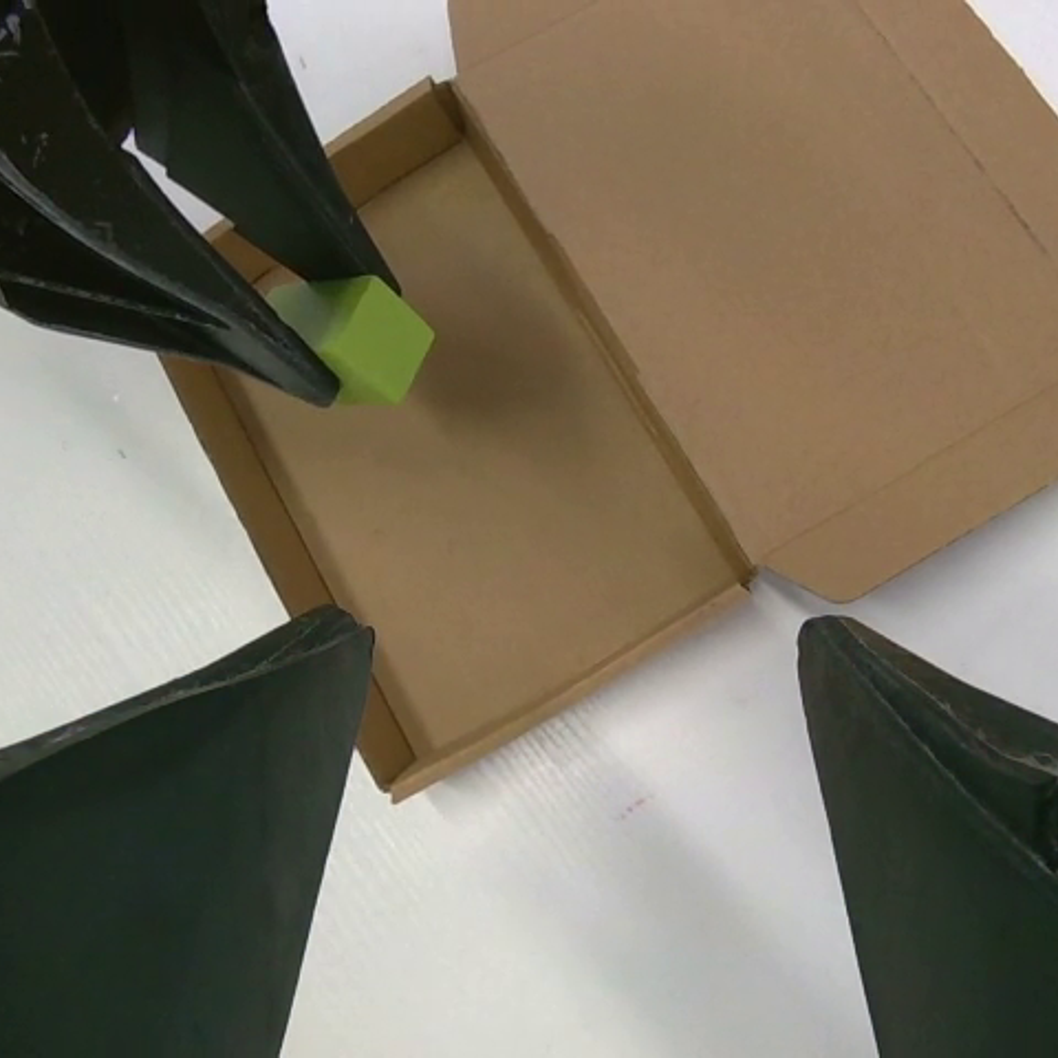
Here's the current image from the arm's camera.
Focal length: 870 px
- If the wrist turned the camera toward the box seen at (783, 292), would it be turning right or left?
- Right.
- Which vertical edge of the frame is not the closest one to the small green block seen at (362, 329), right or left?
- Right.
